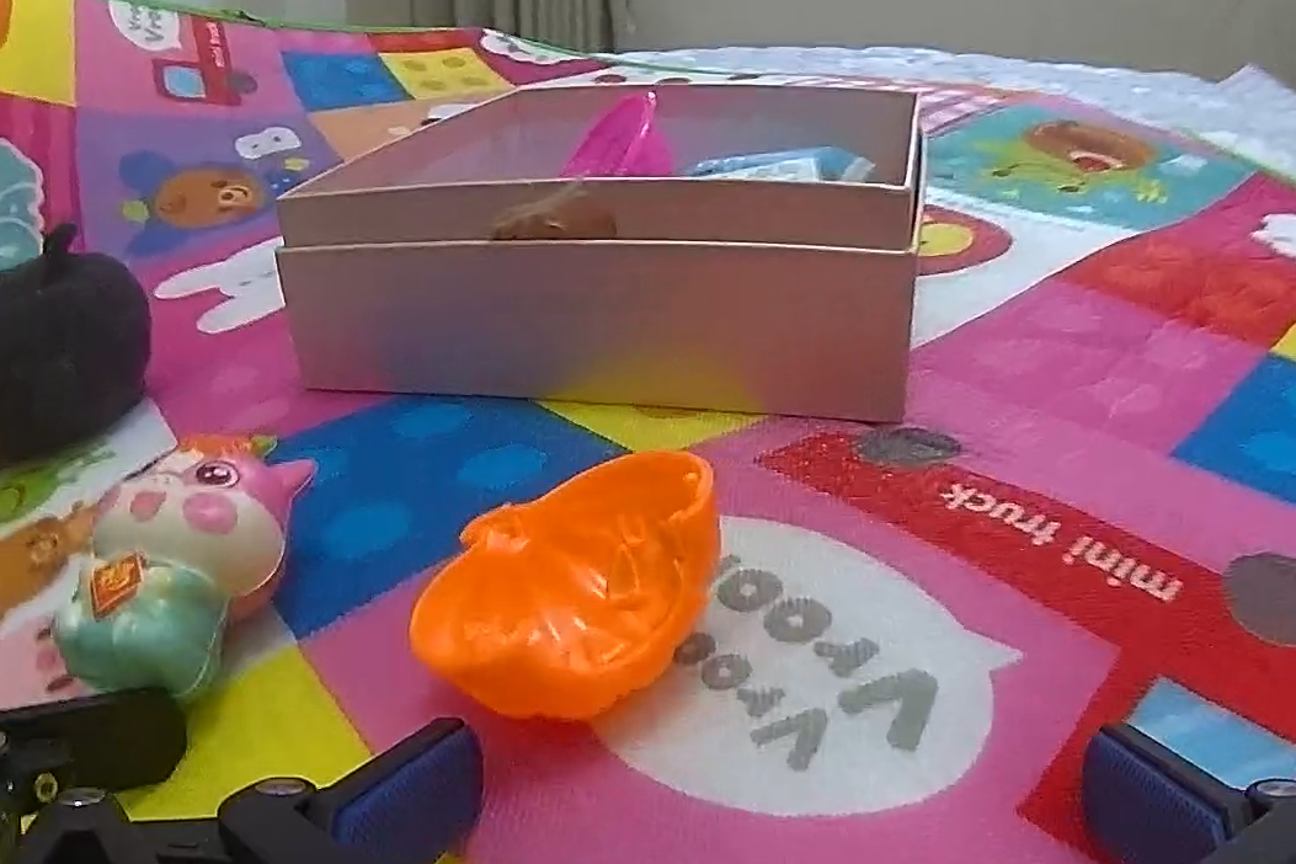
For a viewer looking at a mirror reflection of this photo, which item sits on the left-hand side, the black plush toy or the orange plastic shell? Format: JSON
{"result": "the orange plastic shell"}
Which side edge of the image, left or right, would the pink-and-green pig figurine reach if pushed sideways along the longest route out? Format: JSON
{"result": "right"}
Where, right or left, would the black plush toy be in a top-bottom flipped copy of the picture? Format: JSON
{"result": "left"}
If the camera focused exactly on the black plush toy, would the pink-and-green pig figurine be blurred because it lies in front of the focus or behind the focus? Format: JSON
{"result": "in front of the focus"}
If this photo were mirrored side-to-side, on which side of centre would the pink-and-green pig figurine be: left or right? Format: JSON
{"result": "right"}
